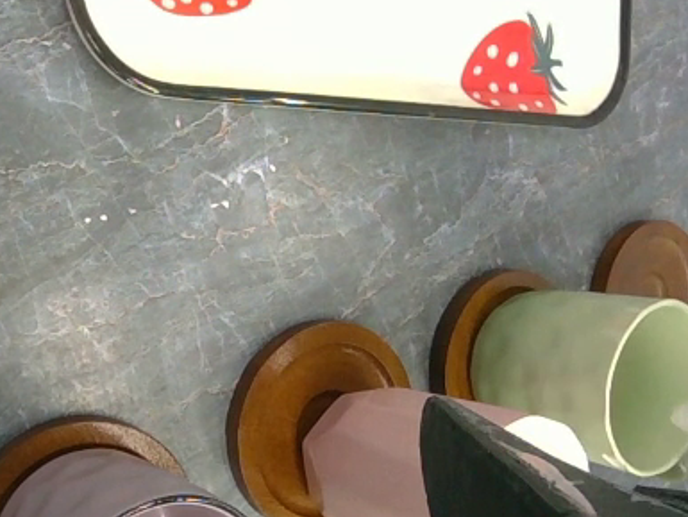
Prompt: What depth does the camera see the point at (190, 340) at?
Response: 35.2 centimeters

Prompt: What's the depth to the point at (231, 297)?
Response: 36.5 centimeters

Prompt: Can you tell me whether the point at (199, 326) or the point at (574, 129) is closer to the camera?
Response: the point at (199, 326)

Prompt: Please compute the straight-line distance between the point at (574, 129) and the point at (231, 297).
Response: 26.1 centimeters

Prompt: Estimate depth: the point at (386, 346).
Response: 41.2 centimeters

